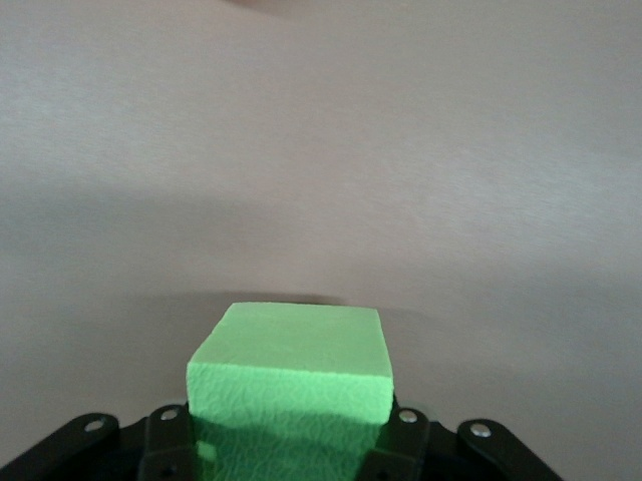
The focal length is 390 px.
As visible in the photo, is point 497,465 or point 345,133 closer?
point 497,465

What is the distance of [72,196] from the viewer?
181 mm

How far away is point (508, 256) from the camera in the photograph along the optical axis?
191mm

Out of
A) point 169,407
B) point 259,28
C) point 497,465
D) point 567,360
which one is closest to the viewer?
point 497,465

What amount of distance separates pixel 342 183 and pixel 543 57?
0.112 meters

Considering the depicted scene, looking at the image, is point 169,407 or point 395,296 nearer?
point 169,407

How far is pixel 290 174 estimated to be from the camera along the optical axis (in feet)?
0.602

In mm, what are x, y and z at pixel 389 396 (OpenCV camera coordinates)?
(19, 43, 110)

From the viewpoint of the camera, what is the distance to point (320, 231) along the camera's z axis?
187 mm

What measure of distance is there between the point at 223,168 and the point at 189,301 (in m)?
0.066

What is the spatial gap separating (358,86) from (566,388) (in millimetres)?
184

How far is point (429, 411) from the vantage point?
19.7cm

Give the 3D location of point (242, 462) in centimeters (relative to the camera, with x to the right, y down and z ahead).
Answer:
(-2.4, 6.5, 11.4)

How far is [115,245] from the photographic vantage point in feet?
0.604

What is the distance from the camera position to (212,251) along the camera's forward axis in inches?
7.32

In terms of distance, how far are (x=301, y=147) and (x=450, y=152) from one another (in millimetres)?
71

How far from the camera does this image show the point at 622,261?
0.193 meters

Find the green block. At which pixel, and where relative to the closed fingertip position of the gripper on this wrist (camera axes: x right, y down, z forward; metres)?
[291,381], offset (0.001, -0.024, -0.055)
